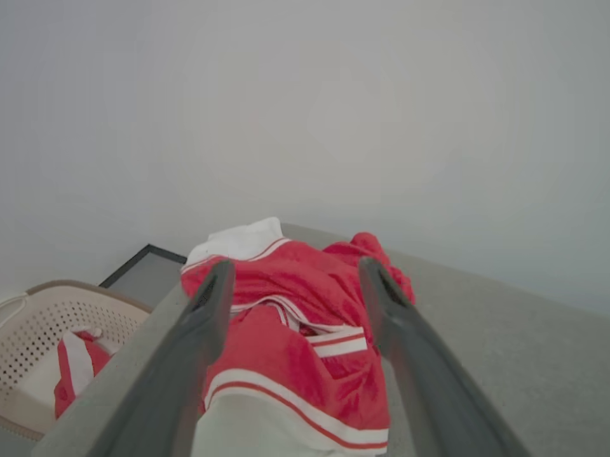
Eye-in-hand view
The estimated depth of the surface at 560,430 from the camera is 26.0 centimetres.
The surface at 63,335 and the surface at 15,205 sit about 28.7 centimetres from each other.
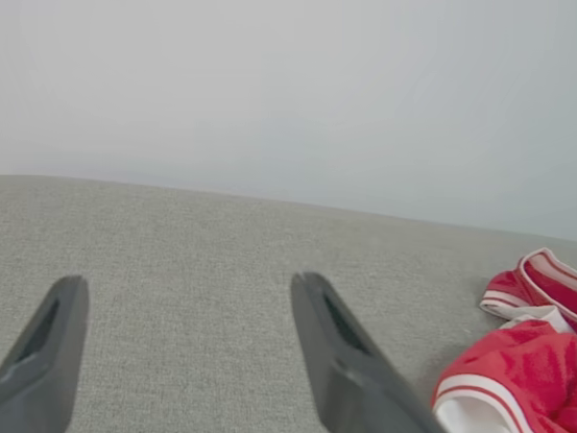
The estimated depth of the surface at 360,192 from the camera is 71.7 centimetres.
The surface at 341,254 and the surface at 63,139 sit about 38.4 centimetres from each other.
